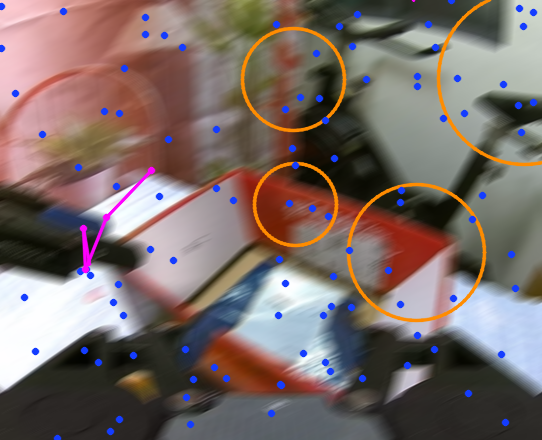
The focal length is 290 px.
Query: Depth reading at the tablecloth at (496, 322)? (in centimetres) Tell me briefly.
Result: Around 33.6 centimetres.
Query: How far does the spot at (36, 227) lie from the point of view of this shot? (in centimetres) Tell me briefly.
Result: The spot at (36, 227) sits about 12.2 centimetres away.
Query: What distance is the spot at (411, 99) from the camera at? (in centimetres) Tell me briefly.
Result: 103.3 centimetres from the camera.
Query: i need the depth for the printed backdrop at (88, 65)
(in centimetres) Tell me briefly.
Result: Depth: 47.5 centimetres.
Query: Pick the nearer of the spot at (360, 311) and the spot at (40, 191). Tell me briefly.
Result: The spot at (360, 311), by the look of it.
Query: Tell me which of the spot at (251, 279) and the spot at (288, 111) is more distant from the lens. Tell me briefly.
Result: I'd go with the spot at (288, 111).
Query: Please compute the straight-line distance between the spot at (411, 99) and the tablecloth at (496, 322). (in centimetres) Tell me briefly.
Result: It's about 97.5 centimetres.
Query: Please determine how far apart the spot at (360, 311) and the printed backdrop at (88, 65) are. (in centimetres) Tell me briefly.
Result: About 68.5 centimetres.
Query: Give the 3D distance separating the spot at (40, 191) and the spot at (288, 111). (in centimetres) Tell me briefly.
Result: I get 78.7 centimetres.
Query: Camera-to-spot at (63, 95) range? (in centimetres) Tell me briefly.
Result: It's 46.4 centimetres away.
